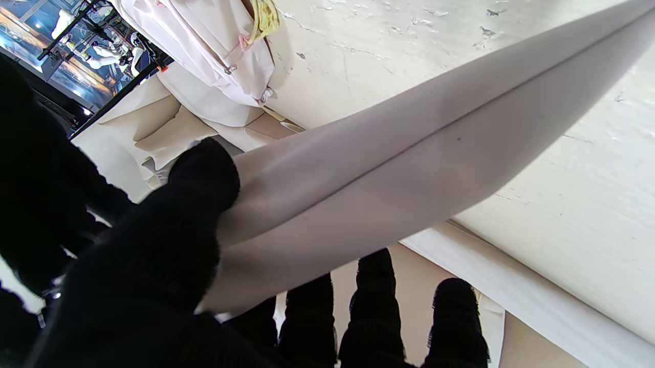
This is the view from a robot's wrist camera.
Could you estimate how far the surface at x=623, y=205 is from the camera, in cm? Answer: In this image, the depth of the surface at x=623, y=205 is roughly 20.3 cm.
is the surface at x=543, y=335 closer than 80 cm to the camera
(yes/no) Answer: yes
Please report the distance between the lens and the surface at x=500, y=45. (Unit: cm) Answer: The depth of the surface at x=500, y=45 is 17.8 cm.
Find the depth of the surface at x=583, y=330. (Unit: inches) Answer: The estimated depth of the surface at x=583, y=330 from the camera is 13.2 in.
